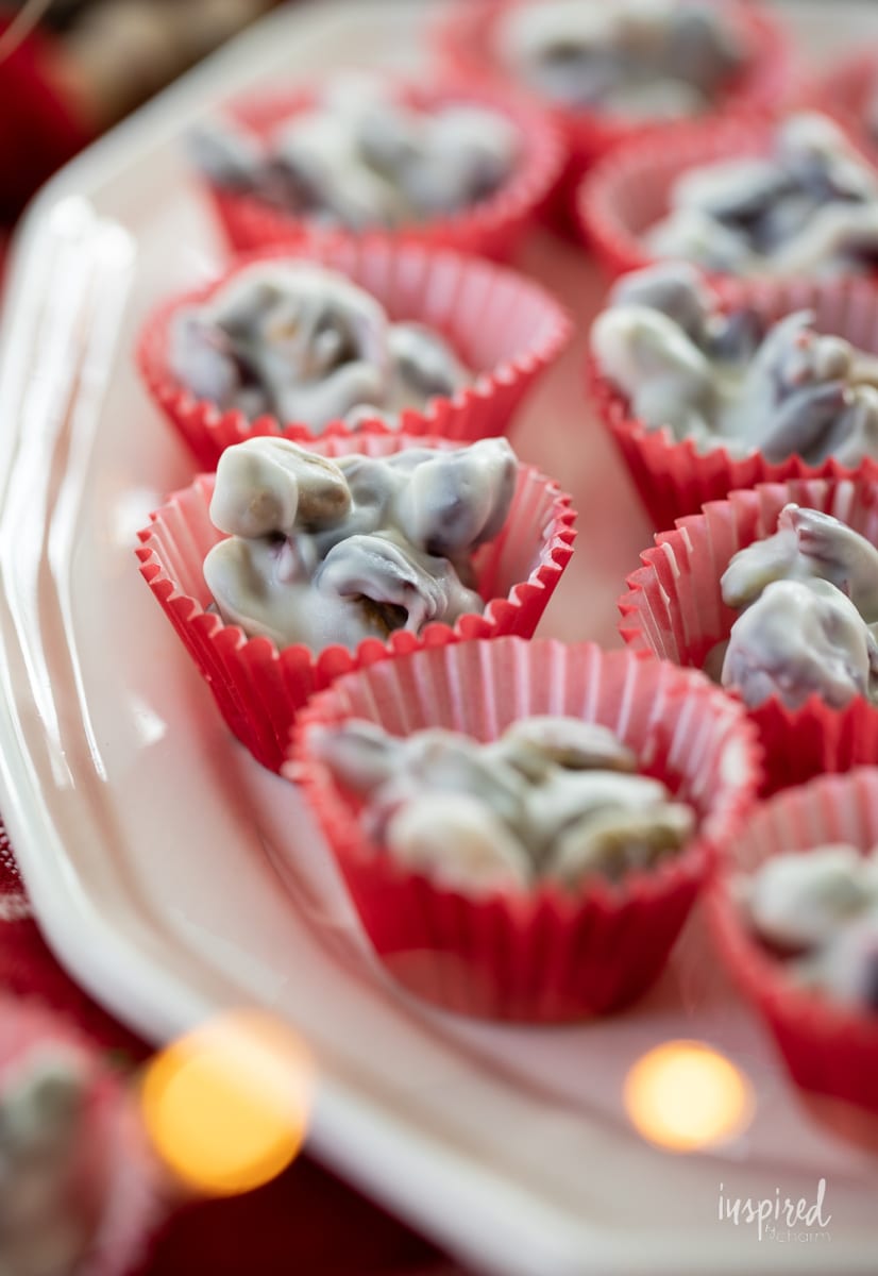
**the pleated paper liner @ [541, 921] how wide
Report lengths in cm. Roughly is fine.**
5 centimeters.

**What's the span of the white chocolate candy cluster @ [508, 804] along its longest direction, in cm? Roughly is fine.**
4 centimeters.

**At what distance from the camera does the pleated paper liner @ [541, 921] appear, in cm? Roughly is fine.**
23 centimeters.

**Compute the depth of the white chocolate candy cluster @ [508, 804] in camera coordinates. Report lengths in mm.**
239 millimeters.

